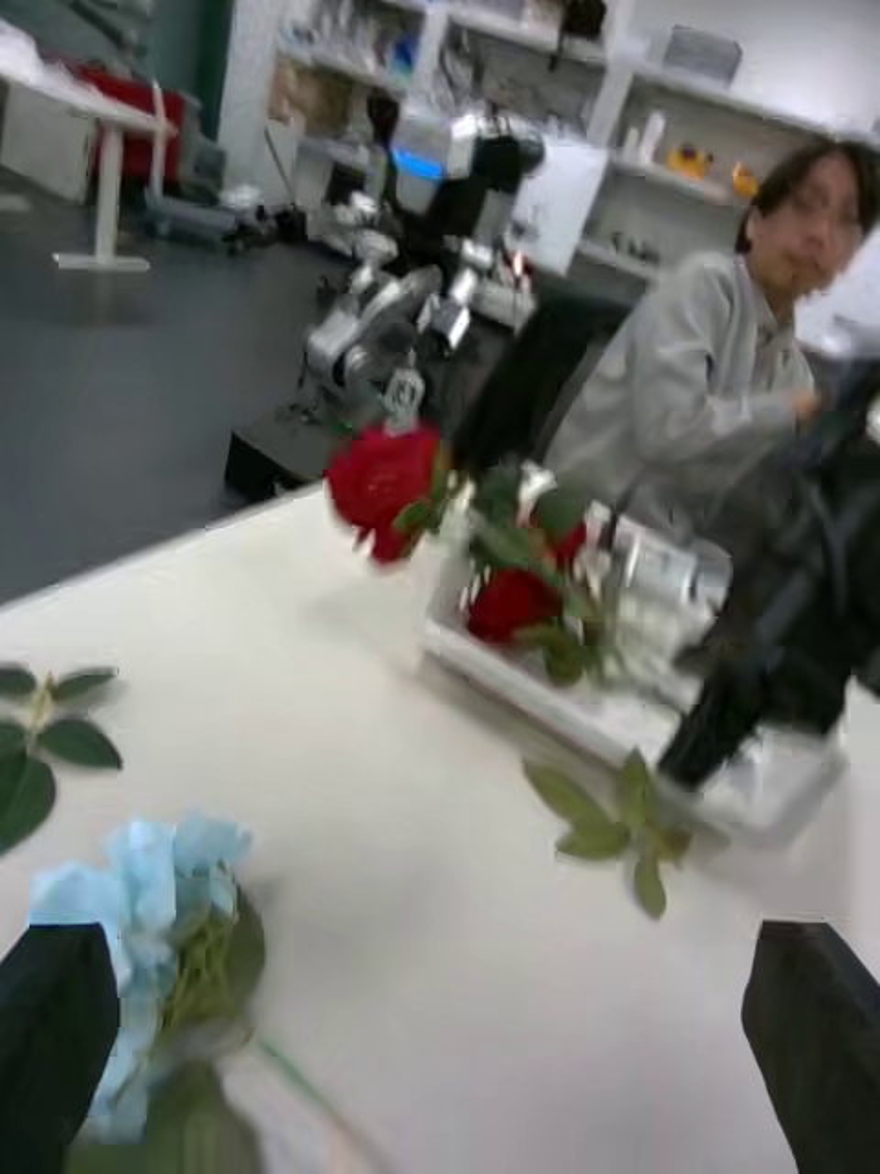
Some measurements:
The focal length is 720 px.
**In Hebrew reading order, which of the green leaf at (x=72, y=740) or the red rose at (x=503, y=606) would be read first?**
the red rose

**Pulled directly away from the camera, would the red rose at (x=503, y=606) lead the way ahead of the green leaf?**
yes

**Putting the green leaf and the red rose at (x=503, y=606) in a lunchbox without changing their sideways order in the image, on which side does the red rose at (x=503, y=606) end up: right or left?**
right

**Starting a slow downward pan at the top of the picture, which would a viewer see before the other: the red rose at (x=503, y=606) or the leaf sprig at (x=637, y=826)?**
the red rose

**Using clock directions with 12 straight ahead, is the leaf sprig nearer 3 o'clock or 9 o'clock for someone in front of the camera facing it?**
9 o'clock

**With fake shallow focus locked on the nearest part of the scene, which of the green leaf or the red rose at (x=503, y=606) would look crisper?**
the green leaf

